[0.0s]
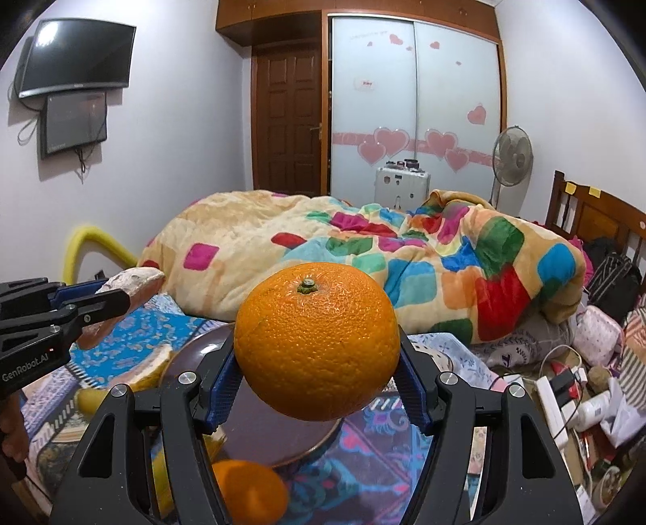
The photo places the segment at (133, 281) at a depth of 0.145 m.
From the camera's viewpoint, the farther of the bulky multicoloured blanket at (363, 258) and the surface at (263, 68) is the surface at (263, 68).
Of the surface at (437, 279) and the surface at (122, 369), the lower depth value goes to the surface at (122, 369).
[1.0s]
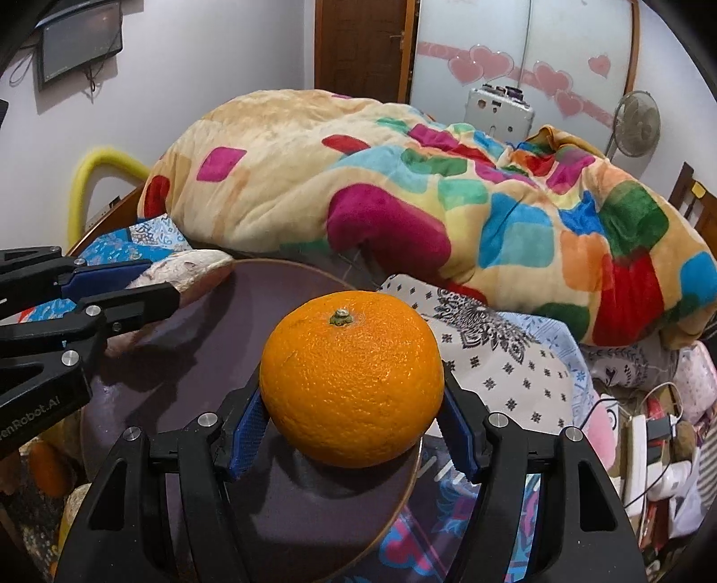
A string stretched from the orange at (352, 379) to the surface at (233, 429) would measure 0.038 m.
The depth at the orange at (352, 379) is 0.071 m.
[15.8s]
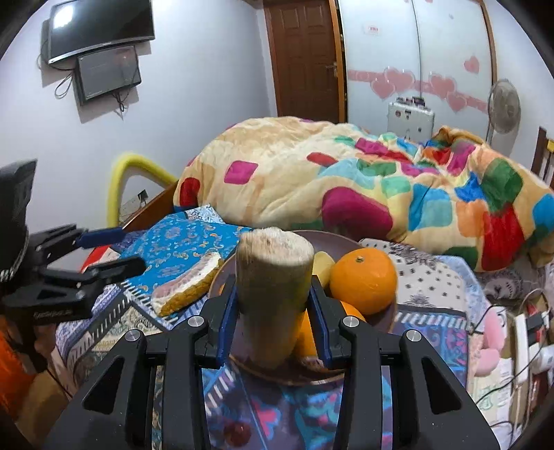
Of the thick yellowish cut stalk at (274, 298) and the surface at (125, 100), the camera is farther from the surface at (125, 100).
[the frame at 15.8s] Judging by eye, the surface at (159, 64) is 0.967 m from the camera.
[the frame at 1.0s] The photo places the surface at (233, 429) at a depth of 0.069 m.
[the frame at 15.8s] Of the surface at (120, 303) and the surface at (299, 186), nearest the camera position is the surface at (120, 303).
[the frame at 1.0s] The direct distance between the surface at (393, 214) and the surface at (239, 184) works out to 0.250 m.
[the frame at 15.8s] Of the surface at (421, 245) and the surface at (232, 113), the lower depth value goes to the surface at (421, 245).
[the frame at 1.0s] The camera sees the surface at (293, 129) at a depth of 0.491 m.
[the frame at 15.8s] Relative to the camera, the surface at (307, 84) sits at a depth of 2.058 m.
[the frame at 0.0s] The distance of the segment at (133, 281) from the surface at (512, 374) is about 0.665 m.
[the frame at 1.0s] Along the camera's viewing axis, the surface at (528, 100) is 1.099 m out.
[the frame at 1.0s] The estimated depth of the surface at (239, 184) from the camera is 0.379 m.
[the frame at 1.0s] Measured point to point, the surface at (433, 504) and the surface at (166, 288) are 0.158 m apart.
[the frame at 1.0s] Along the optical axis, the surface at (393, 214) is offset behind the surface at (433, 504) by 0.189 m.
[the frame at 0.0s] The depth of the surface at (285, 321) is 0.077 m.
